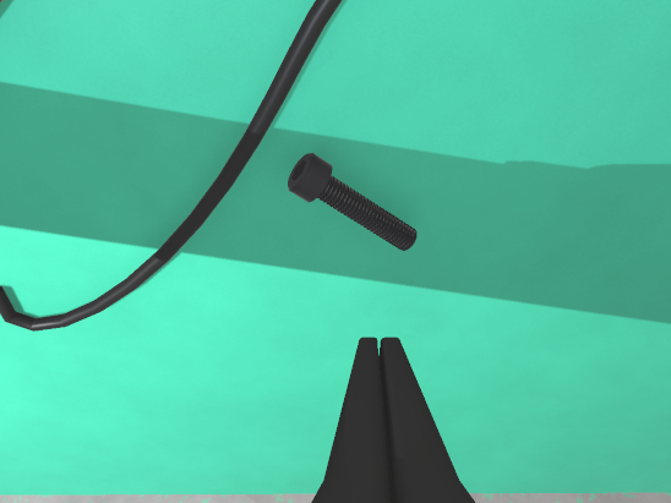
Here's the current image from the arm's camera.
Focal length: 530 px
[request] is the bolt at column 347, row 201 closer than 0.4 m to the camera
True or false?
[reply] true
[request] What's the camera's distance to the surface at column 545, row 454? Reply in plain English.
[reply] In camera coordinates, the surface at column 545, row 454 has a depth of 0.350 m.
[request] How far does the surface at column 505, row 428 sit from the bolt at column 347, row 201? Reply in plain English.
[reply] The straight-line distance between the bolt at column 347, row 201 and the surface at column 505, row 428 is 0.212 m.
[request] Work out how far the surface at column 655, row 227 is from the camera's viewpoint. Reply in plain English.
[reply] The scene depth at the surface at column 655, row 227 is 0.212 m.
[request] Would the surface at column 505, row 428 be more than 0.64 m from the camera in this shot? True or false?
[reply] false
